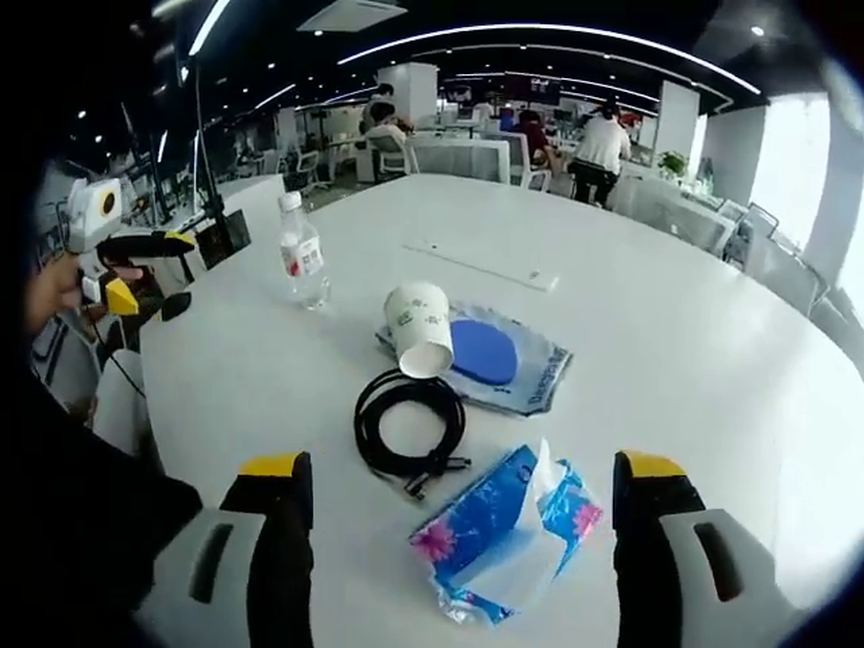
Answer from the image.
Q1. Hey, quick question: would the cup be narrow enough for the gripper if the fingers open to 1 inch?
A1. Nope

Q2. How do I get the cup at (x=415, y=307) to the location of the bottle at (x=301, y=242)? Answer in camera directions: left/right, up/down, forward/back. Roughly is fine.
A2. Left 7 inches / up 4 inches / forward 2 inches

